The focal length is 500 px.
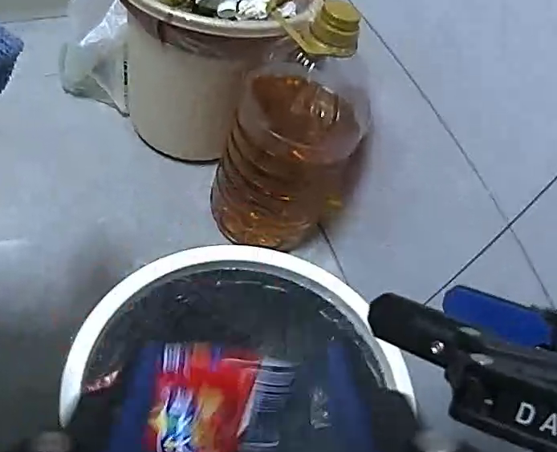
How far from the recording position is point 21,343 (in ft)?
1.74

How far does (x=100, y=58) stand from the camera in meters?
0.70

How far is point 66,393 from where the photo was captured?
277 mm

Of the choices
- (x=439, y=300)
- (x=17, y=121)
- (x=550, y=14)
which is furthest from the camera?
(x=17, y=121)

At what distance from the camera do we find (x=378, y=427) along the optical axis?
9.2 cm

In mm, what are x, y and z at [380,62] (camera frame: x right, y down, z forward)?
(123, -192, 552)

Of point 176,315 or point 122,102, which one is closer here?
point 176,315

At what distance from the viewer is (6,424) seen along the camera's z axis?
0.47 metres

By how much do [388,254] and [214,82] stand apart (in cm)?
30.3

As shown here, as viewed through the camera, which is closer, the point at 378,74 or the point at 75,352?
the point at 75,352

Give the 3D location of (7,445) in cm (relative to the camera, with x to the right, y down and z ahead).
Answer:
(-30.2, 25.2, 45.7)

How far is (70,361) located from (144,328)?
0.08 m

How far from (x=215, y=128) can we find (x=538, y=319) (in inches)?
21.51

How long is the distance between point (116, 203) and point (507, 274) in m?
0.52

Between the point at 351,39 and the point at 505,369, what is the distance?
412 mm

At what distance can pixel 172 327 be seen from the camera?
397mm

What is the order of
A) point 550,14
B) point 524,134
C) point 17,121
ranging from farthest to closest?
point 17,121 > point 524,134 > point 550,14

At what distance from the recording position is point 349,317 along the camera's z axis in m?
0.38

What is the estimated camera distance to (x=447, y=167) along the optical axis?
0.48 meters

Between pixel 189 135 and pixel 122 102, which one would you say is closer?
pixel 189 135

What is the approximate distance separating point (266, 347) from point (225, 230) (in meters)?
0.27

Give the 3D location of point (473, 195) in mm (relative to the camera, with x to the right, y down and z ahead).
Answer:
(193, -30, 458)

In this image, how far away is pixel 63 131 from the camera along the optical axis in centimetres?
72.4
